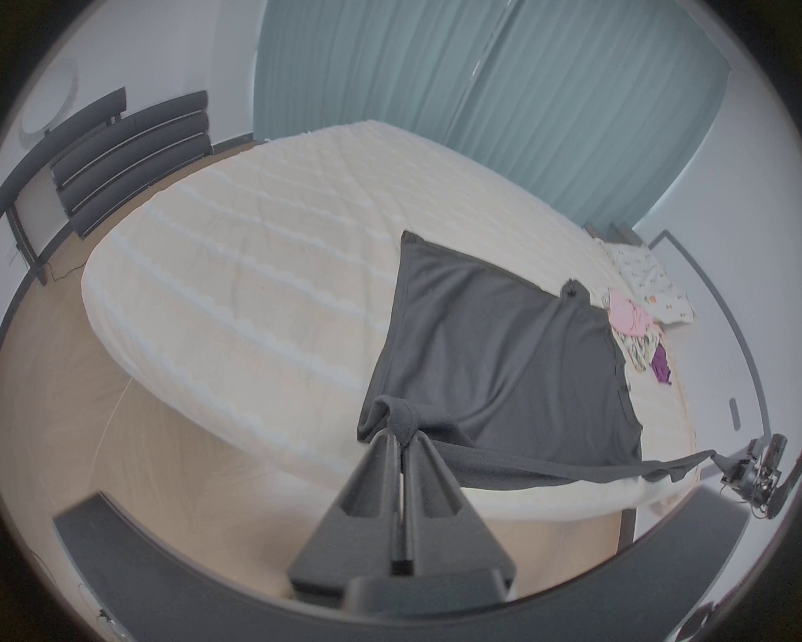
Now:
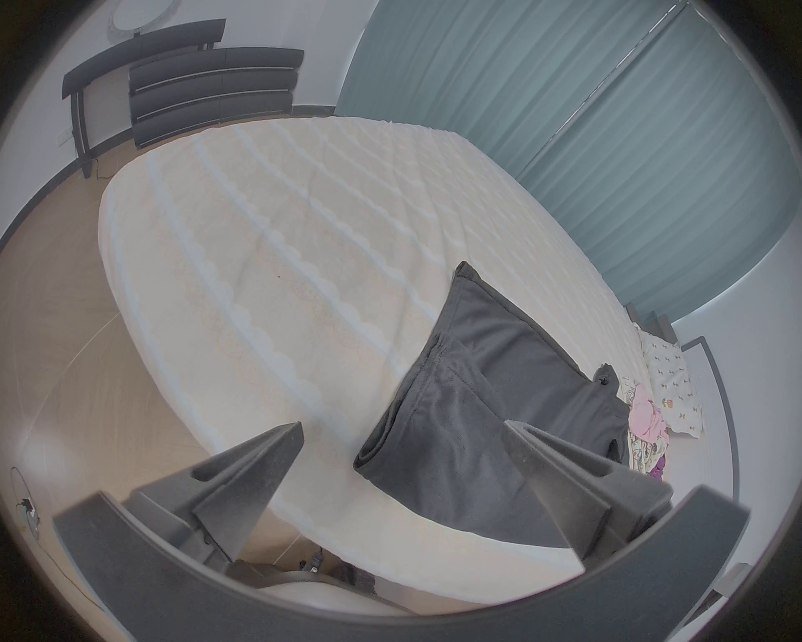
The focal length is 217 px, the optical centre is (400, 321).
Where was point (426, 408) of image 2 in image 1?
[406, 348]
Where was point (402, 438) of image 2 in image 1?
[395, 372]
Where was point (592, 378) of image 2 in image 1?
[558, 293]
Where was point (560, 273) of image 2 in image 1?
[503, 214]
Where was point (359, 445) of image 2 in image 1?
[364, 388]
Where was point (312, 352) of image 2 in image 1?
[307, 332]
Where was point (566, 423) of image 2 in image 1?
[538, 335]
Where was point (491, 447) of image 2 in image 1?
[473, 364]
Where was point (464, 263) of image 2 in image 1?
[405, 232]
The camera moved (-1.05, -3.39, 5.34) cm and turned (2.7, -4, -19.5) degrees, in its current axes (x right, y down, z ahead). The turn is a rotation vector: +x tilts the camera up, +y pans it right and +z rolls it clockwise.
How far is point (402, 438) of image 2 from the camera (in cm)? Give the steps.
Match in image 1: (395, 372)
Lens distortion: too large to triangulate
Estimated depth ≈ 16.3 cm
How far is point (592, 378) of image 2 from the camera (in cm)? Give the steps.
Match in image 1: (558, 293)
Lens distortion: too large to triangulate
Estimated depth ≈ 36.7 cm
